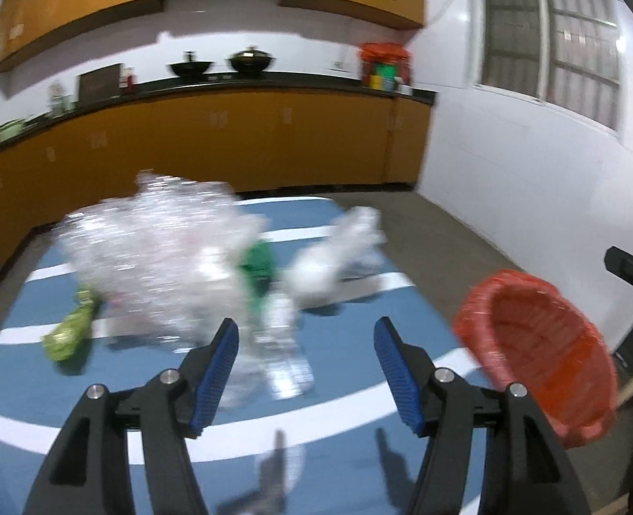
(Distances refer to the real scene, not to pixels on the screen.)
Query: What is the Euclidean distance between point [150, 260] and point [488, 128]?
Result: Around 185 centimetres.
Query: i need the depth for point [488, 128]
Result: Around 131 centimetres.
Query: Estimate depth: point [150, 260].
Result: Around 20 centimetres.
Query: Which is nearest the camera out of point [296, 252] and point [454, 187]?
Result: Point [296, 252].
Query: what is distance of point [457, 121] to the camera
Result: Around 153 centimetres.
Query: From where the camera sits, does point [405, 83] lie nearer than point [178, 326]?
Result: No.
